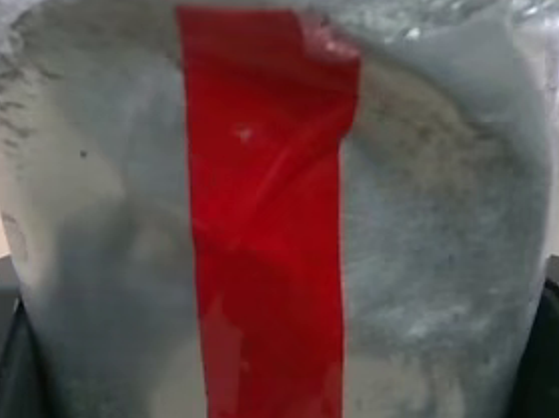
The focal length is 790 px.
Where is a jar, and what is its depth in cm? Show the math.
Location: (275, 339)
Edge pixels: (3, 214), (551, 214)
Span in pixels = 551 - 3 = 548 px
Real span: about 4.6 cm
Depth = focal length * real span / span in pixels = 790 * 4.6 / 548 = 6.6 cm
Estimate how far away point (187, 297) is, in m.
0.06
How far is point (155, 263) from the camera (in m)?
0.06
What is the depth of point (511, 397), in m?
0.08
